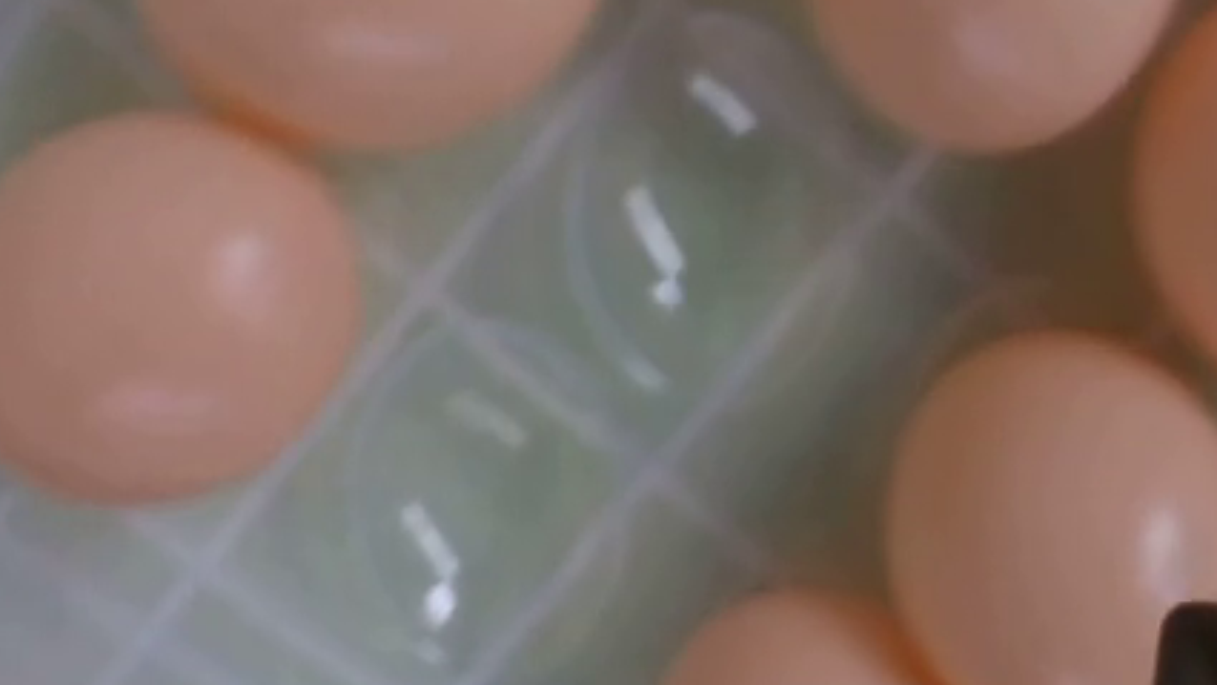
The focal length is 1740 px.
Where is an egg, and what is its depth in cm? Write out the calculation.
Position in the image: (1069, 537)
Endpoints: (945, 684), (1181, 385)
Span in pixels = √((1181 - 945)² + (684 - 385)²) = 381 px
True span ≈ 4.6 cm
Depth = focal length × true span / span in pixels = 1740 × 4.6 / 381 = 21.0 cm
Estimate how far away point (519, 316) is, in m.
0.233
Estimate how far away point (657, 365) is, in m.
0.235
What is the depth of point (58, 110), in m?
0.227
